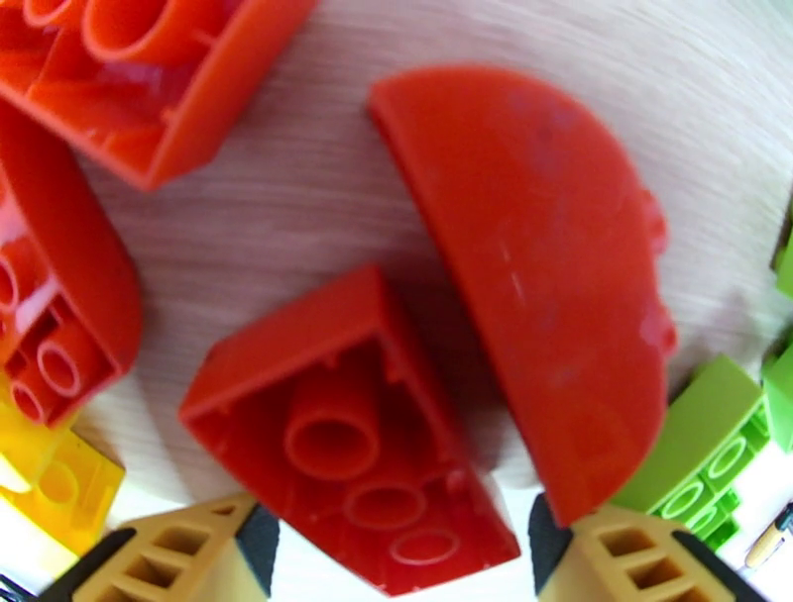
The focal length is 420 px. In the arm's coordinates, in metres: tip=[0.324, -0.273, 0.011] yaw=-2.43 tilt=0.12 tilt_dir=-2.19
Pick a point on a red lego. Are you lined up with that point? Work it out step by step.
Red lego: pixel (69, 293)
Where the gripper would land: (410, 513)
Gap right in the image ≈ -0.050 m
Gap up in the image ≈ 0.067 m
Image right, in the arm's axes = (cos(yaw), sin(yaw)) = (cos(-2.43), sin(-2.43)) = (-0.757, -0.653)
Image up, in the arm's axes = (-sin(yaw), cos(yaw)) = (0.653, -0.757)
Move = gap right × image right + gap up × image up = -0.050 × (-0.757, -0.653) + 0.067 × (0.653, -0.757) = (0.082, -0.018) m
Target = tip + move = (0.324, -0.273) + (0.082, -0.018) = (0.406, -0.291) m
Distance to move = √(0.082² + (-0.018)²) = 0.084 m
Lined up (within 0.02 m)? 0.084 ≥ 0.02, so no
